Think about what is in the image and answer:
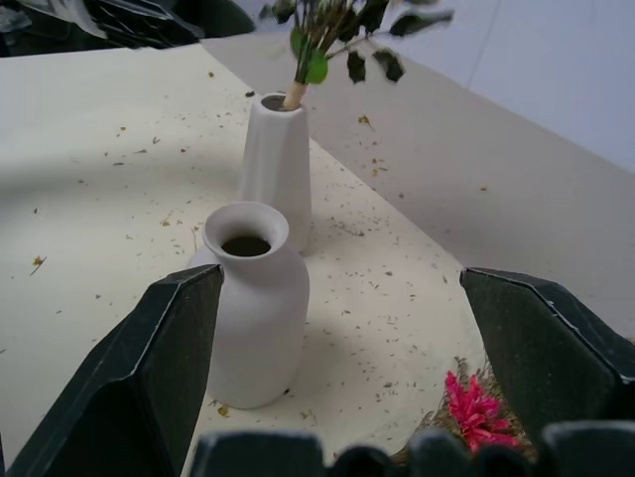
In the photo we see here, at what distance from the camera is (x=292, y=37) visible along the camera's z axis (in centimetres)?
27.3

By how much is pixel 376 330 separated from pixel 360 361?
0.035m

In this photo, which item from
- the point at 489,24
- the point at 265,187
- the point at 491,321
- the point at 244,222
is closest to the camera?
the point at 491,321

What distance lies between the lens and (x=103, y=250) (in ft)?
1.182

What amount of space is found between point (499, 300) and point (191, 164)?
449 millimetres

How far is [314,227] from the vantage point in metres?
0.423

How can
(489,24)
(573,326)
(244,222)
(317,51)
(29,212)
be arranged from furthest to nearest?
(489,24)
(29,212)
(317,51)
(244,222)
(573,326)

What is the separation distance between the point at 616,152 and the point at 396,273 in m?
0.436

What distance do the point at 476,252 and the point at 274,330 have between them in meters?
0.291

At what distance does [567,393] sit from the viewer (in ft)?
0.216

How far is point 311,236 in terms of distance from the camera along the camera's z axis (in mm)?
411

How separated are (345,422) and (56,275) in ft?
0.884

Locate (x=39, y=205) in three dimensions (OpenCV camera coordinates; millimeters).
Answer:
(-278, -33, 393)

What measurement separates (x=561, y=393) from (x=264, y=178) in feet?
0.903

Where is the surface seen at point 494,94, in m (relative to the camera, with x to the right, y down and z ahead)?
(0.323, -0.253, 0.688)

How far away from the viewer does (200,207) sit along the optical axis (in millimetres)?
423

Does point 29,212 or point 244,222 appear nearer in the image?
point 244,222

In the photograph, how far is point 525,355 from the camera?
77 millimetres

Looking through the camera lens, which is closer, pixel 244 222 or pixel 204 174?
pixel 244 222

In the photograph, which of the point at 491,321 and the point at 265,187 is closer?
the point at 491,321

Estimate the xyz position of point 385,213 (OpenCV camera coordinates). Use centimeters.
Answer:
(8.5, -2.9, 45.8)

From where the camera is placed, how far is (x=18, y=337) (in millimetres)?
289

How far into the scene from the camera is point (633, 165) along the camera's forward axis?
556 millimetres
